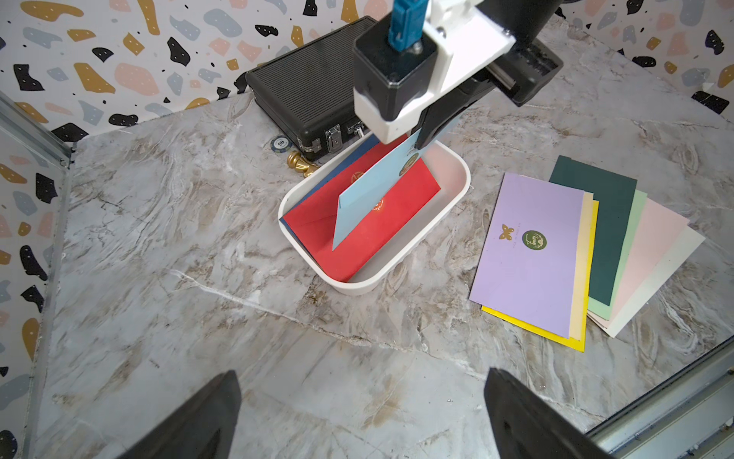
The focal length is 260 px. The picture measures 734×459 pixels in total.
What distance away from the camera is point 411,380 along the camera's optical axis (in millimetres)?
290

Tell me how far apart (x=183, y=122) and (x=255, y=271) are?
1.125ft

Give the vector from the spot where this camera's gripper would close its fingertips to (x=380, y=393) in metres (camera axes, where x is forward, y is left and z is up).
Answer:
(0.191, -0.021, -0.110)

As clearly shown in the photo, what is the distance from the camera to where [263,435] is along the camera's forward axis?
0.27 meters

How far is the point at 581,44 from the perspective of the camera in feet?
1.90

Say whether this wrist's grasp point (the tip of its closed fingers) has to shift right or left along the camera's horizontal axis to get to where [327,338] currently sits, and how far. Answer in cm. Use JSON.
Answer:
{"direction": "left", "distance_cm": 4.2}

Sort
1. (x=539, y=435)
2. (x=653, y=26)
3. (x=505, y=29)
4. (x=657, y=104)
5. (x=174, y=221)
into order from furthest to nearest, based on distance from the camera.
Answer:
(x=653, y=26) > (x=657, y=104) > (x=174, y=221) > (x=505, y=29) > (x=539, y=435)

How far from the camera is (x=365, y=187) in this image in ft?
0.79

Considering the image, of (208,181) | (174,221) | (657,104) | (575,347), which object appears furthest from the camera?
(657,104)

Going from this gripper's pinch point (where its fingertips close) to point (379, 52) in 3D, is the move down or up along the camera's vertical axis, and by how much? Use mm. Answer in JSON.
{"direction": "up", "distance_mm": 129}

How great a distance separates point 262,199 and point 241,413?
268 millimetres

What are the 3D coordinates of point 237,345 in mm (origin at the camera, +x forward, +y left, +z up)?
(311, 150, -121)

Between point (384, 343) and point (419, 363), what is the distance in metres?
0.04

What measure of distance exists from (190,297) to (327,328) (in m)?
0.19

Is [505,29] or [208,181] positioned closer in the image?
[505,29]

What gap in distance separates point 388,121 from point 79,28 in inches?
22.99

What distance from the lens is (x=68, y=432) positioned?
27.5cm

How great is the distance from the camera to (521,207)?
38.7cm

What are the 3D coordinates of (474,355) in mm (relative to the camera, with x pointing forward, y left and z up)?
(300, -132, -128)

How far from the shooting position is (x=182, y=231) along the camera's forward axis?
38.3 centimetres

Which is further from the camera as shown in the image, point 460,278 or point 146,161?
point 146,161

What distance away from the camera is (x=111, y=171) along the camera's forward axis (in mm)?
439

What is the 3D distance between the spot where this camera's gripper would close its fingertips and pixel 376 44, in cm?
13.5

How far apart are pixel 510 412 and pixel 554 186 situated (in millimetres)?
434

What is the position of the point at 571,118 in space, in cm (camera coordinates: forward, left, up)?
(47.3, -38.6, 20.9)

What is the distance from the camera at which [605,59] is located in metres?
0.55

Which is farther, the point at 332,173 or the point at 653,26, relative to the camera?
the point at 653,26
